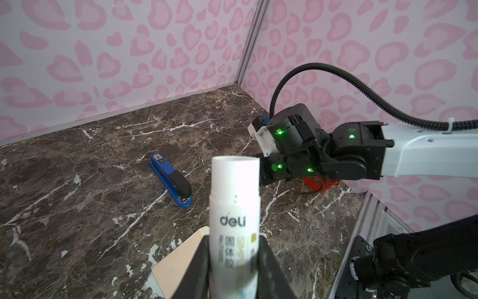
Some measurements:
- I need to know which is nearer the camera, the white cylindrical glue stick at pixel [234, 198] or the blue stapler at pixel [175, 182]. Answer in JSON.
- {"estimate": "white cylindrical glue stick"}
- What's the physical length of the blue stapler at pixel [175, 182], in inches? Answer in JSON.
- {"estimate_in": 5.9}
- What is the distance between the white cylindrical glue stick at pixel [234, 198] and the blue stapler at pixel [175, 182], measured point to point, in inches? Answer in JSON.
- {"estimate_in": 13.2}
